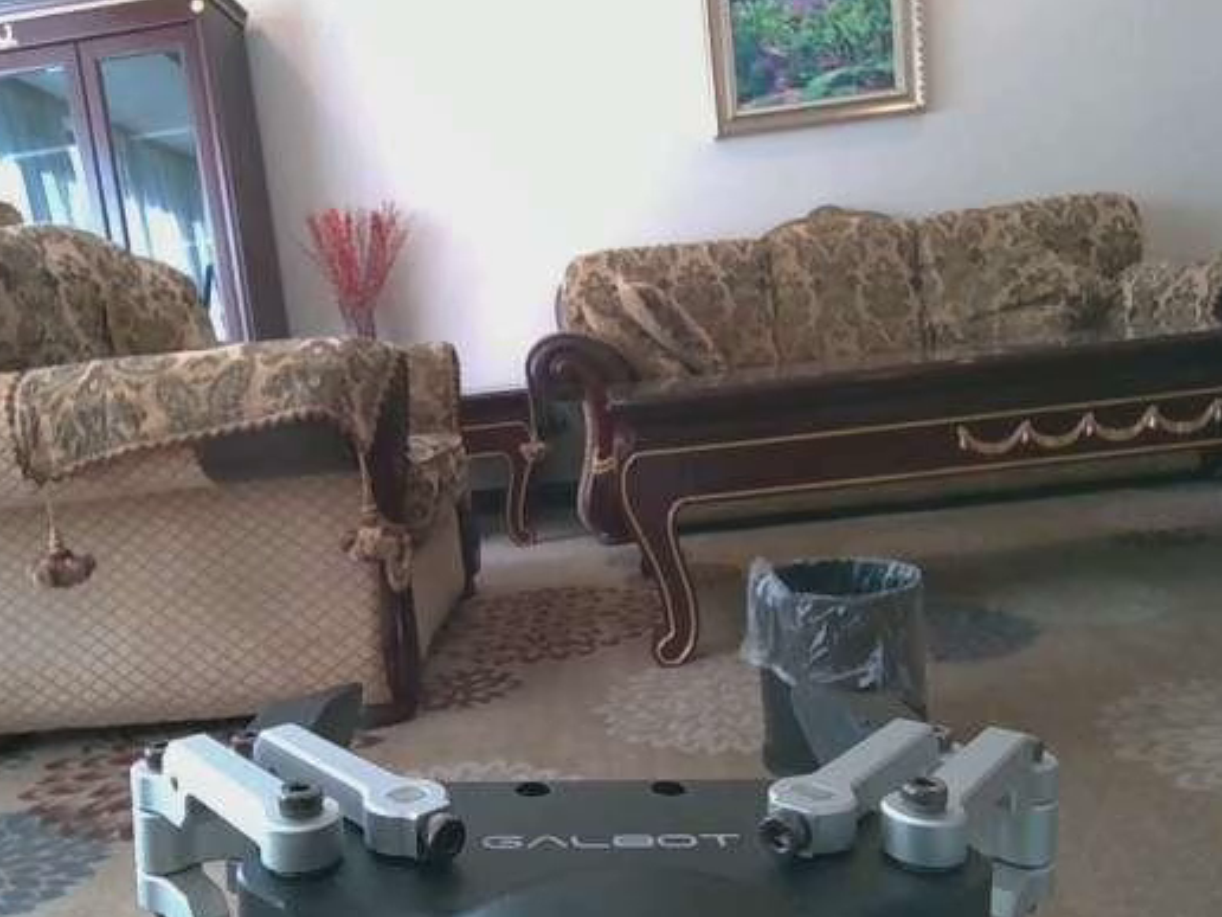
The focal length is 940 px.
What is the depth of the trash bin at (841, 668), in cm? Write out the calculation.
Actual size ≈ 20.6 cm
Edges: (759, 668), (924, 668)
Size in the image = 924 - 759 = 165 px
Distance = focal length * actual size / size in the image = 940 * 20.6 / 165 = 117.4 cm
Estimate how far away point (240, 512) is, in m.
1.56
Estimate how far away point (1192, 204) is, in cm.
351.8
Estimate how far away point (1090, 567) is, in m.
2.06
